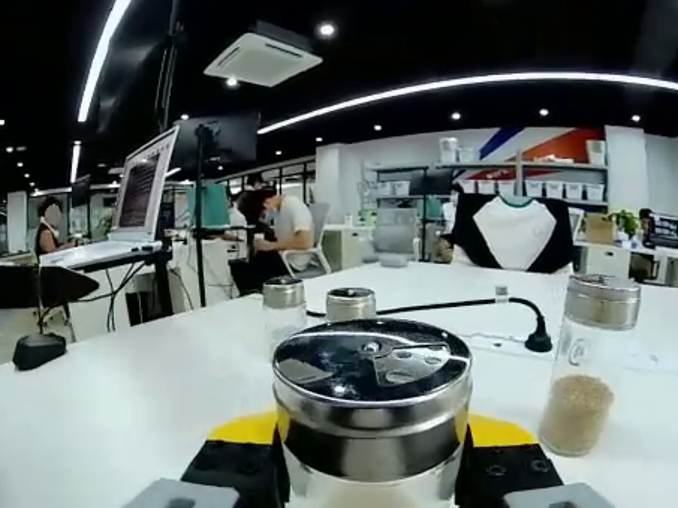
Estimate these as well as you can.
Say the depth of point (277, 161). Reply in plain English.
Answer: The depth of point (277, 161) is 5.93 metres.
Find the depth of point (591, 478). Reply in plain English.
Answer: From where the picture was taken, point (591, 478) is about 0.11 metres away.
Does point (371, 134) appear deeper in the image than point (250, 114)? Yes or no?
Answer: Yes
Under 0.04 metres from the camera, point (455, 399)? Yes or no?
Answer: No
